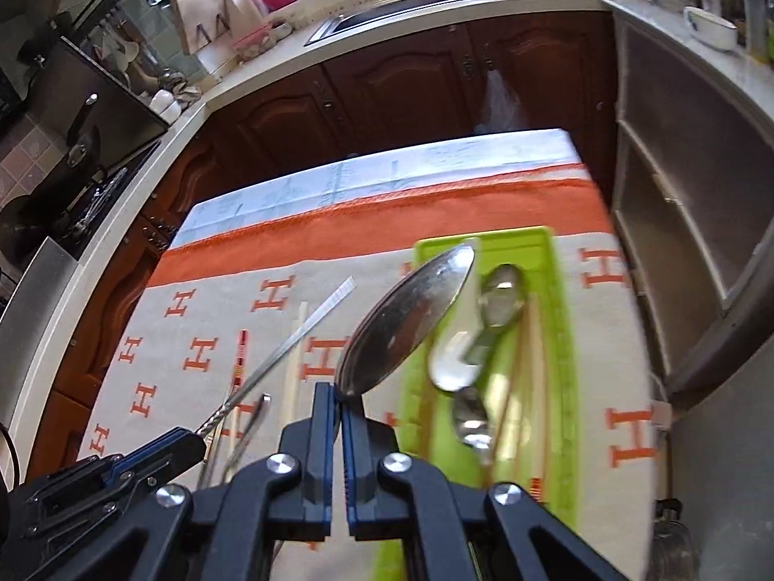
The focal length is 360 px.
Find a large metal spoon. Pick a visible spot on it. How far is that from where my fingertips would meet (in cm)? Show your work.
Where the fingertips would meet: pixel (338, 397), depth ≈ 12.9 cm
Large metal spoon: pixel (406, 323), depth ≈ 11.1 cm
Forward = object depth − fingertip depth = 11.1 − 12.9 = -1.8 cm
Right of the fingertips ≈ 2.1 cm
Down from the fingertips ≈ -2.9 cm
Distance = √(forward² + right² + down²) = √((-1.8)² + 2.1² + (-2.9)²) = 4.0 cm
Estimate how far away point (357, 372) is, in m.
0.112
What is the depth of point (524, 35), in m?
0.558
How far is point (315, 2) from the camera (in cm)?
96.7
